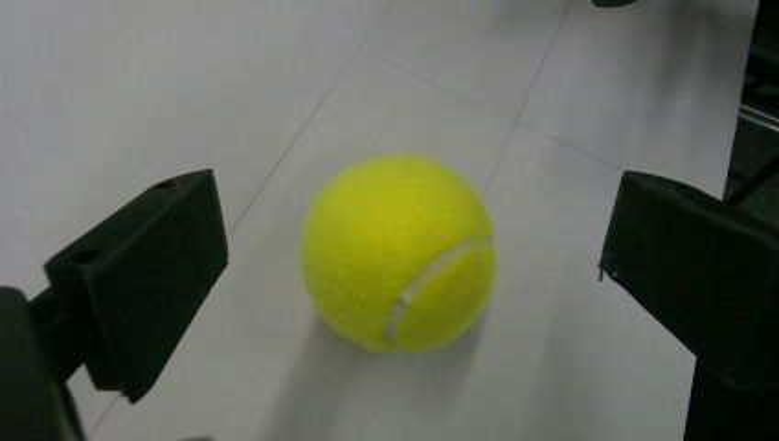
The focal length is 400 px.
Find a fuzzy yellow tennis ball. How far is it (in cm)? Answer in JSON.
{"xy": [399, 252], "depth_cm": 10.9}
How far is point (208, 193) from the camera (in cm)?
8.4
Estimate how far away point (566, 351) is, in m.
0.165
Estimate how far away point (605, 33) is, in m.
0.236
